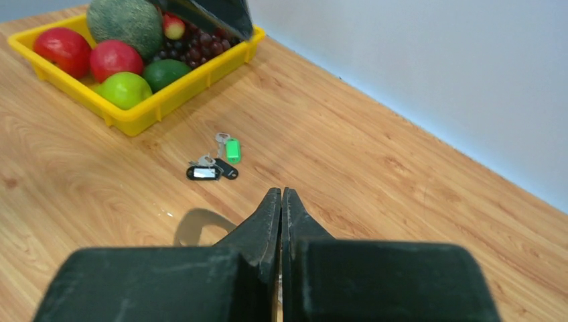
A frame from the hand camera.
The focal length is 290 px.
Q1. How far from the spot at (351, 234) is the spot at (512, 106)? [inches] Tell me briefly.
A1. Straight line: 16.1 in.

Q2. Next: the spot at (220, 78) or the spot at (23, 224), which is closer to the camera? Tell me briefly.
A2. the spot at (23, 224)

Q3. Estimate the distance from the camera to the spot at (314, 231). [inches] Answer in a sentence.
A3. The depth is 3.4 in.

Q4. Is the distance from the camera to the spot at (392, 219) greater than the distance to the spot at (512, 106)?
A4. no

Q5. Could you estimate how far the spot at (548, 33) is from the camera? [inches] Answer in a sentence.
A5. Its depth is about 18.0 in.

Q6. What distance separates the spot at (220, 78) from the spot at (314, 231)? [inches] Tell me briefly.
A6. Best guess: 21.0 in.

